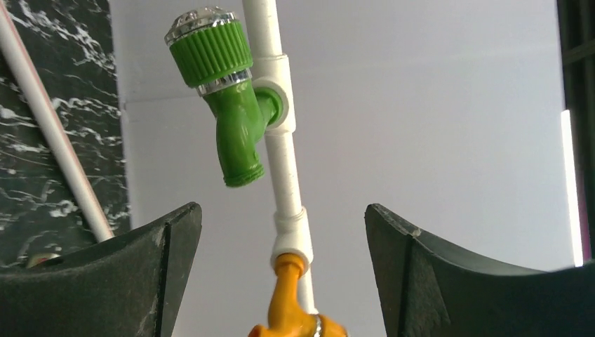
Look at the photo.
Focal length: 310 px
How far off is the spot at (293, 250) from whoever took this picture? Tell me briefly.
Maybe 28.1 cm.

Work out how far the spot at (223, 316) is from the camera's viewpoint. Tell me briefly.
That's 69.2 cm.

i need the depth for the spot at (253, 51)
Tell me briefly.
Its depth is about 23.7 cm.

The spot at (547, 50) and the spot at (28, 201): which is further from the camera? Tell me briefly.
It's the spot at (547, 50).

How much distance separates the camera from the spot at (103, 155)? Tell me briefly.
59.7 cm from the camera.

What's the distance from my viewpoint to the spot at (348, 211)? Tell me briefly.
Estimated at 67.4 cm.

